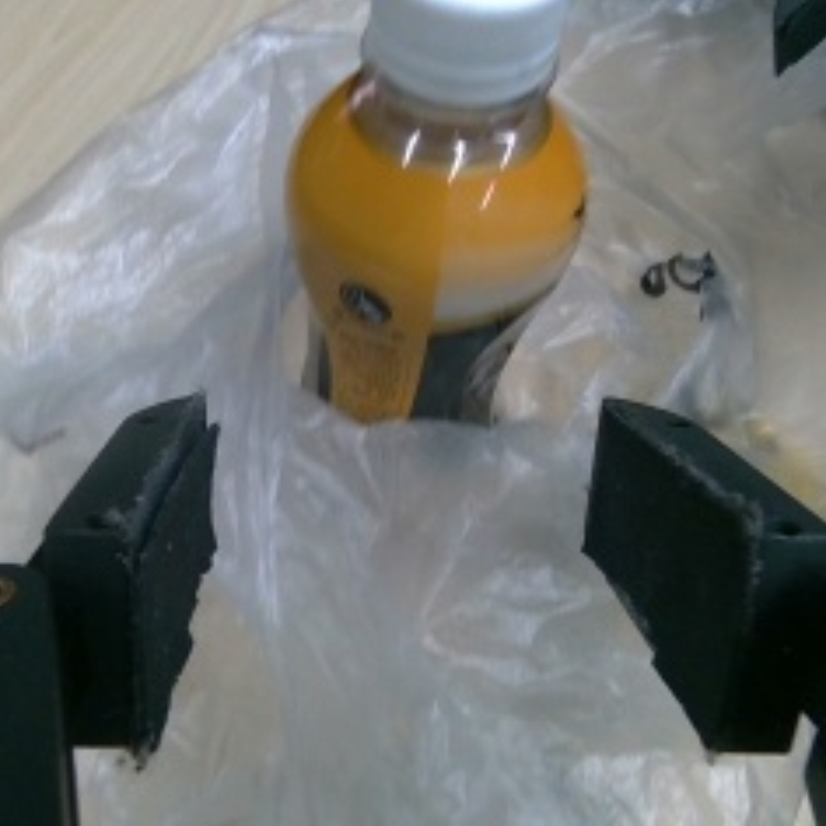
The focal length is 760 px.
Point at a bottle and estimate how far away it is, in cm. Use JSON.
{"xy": [435, 187], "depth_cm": 12.3}
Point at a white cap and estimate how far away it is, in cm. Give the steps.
Position in the image: (463, 40)
Opposite edges: (365, 45), (558, 45)
Apparent size = 558 - 365 = 193 px
Real size ~ 2.9 cm
Distance = focal length * real size / apparent size = 760 * 2.9 / 193 = 11.4 cm
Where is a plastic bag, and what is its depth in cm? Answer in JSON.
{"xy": [421, 684], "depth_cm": 15.6}
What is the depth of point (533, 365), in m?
0.24
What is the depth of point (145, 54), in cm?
35.3
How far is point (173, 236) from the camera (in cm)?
19.7
